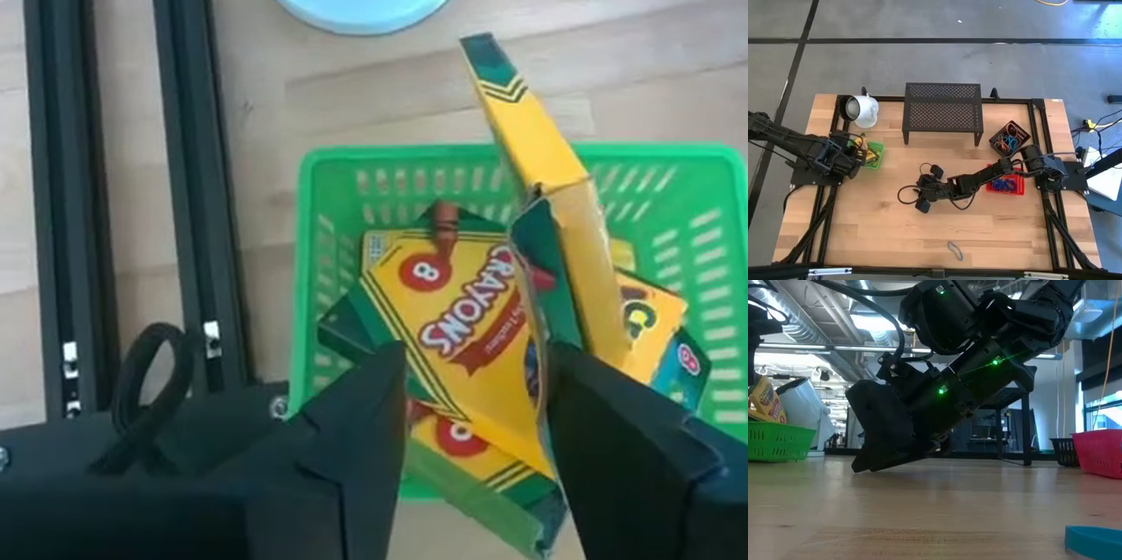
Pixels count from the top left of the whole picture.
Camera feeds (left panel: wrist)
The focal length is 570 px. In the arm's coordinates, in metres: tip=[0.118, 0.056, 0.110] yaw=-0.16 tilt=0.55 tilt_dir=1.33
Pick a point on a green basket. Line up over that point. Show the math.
Green basket: pixel (724, 281)
Spot straight below the gripper: (444, 372)
Error right in the picture ≈ 0.102 m
Error up in the picture ≈ 0.032 m
Picture right, in the arm's axes = (cos(yaw), sin(yaw)) = (cos(-0.16), sin(-0.16)) = (0.987, -0.159)
Picture up, in the arm's axes = (-sin(yaw), cos(yaw)) = (0.159, 0.987)
Move = error right * picture right + error up * picture up = 0.102 * (0.987, -0.159) + 0.032 * (0.159, 0.987) = (0.106, 0.015) m
Goal = tip + move = (0.118, 0.056) + (0.106, 0.015) = (0.224, 0.071) m
Length of the move = sqrt(0.106^2 + 0.015^2) = 0.107 m
Lined up to begin with (within 0.02 m)? 0.107 >= 0.02, so no
